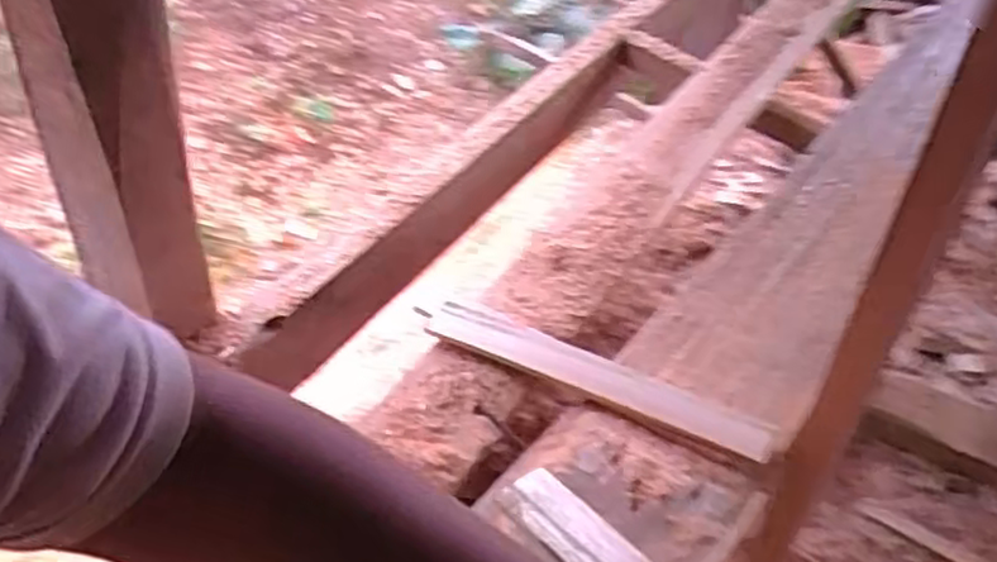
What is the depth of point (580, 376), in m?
0.717
